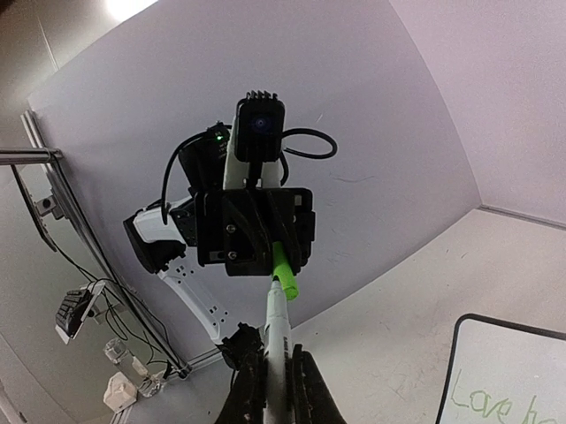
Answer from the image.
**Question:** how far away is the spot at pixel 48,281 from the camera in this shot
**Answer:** 1.061m

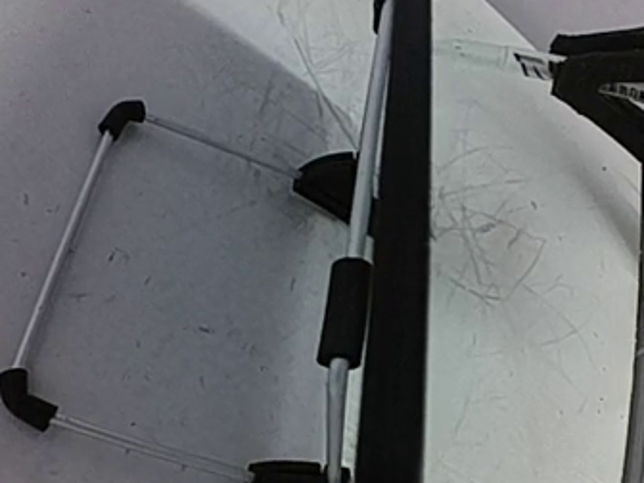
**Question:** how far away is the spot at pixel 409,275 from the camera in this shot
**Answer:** 0.070m

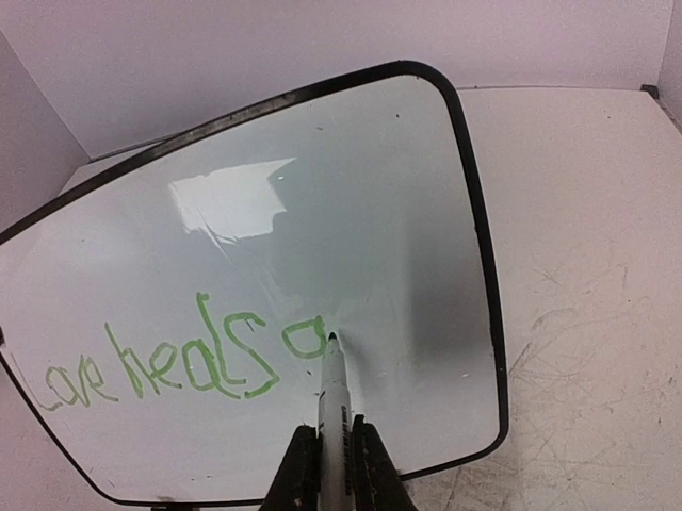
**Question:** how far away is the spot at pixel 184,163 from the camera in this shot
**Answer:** 0.132m

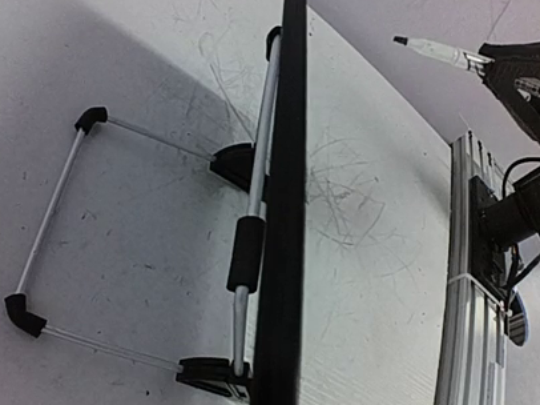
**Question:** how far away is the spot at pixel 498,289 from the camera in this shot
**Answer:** 0.500m

